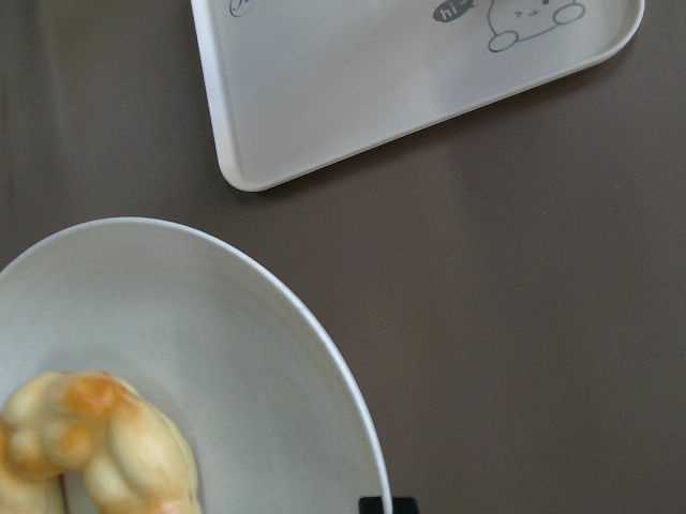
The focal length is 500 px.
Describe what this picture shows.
A golden-brown, ring-shaped, bread-like item sits in a pale round dish near a white tray with a cartoon drawing, on a grayish-brown surface.

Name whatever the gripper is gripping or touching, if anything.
Apparently the rim of a bowl.

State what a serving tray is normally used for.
It is used for carrying or serving food and drinks.

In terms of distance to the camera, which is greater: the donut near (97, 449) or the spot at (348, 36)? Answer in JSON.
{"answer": "spot at (348, 36)"}

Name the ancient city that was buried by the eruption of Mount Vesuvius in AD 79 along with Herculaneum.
Pompeii was buried along with Herculaneum in that eruption.

